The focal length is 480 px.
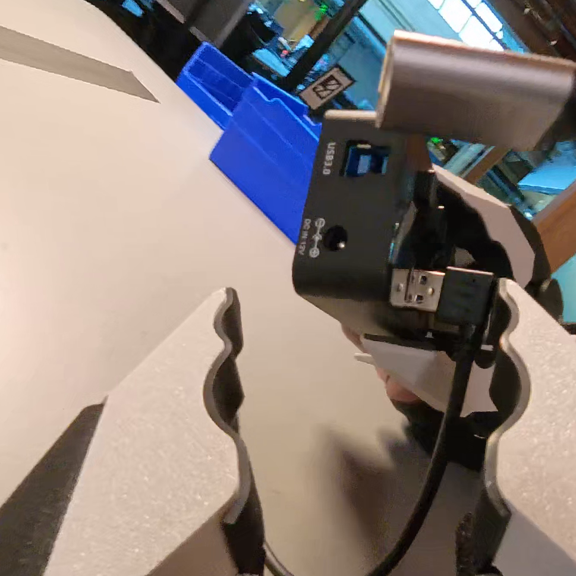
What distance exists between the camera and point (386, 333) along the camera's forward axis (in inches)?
5.90

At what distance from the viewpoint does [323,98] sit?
2.873 metres

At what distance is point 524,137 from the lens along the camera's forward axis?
85 mm

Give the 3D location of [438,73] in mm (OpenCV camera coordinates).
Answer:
(26, -35, 81)

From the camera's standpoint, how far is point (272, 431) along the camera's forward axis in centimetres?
27.1

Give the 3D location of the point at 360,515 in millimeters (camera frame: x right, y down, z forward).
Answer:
(45, 134, 263)

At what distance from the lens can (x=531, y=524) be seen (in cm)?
5.9

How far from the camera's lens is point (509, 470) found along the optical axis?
6.8 centimetres

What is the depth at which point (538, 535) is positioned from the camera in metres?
0.058

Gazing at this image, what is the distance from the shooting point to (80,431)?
8.9cm

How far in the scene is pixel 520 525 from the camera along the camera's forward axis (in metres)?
0.060
